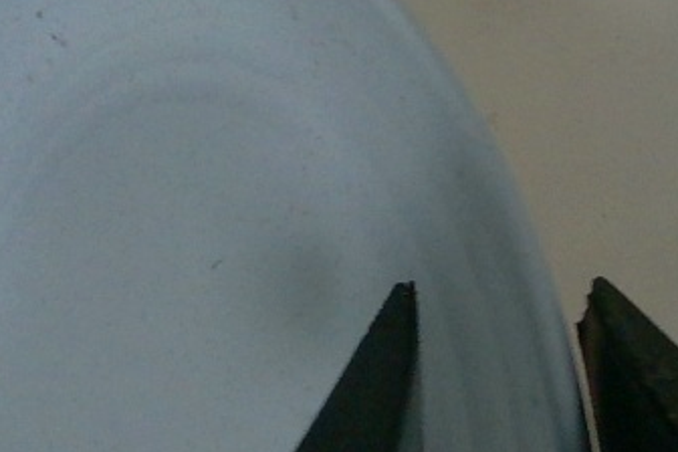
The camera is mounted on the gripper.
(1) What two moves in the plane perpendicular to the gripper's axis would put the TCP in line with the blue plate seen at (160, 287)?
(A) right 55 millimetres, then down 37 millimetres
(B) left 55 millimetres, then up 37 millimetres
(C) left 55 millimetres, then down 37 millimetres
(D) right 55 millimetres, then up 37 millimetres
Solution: (C) left 55 millimetres, then down 37 millimetres
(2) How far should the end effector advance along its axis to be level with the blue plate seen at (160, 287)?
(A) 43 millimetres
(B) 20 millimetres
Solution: (A) 43 millimetres
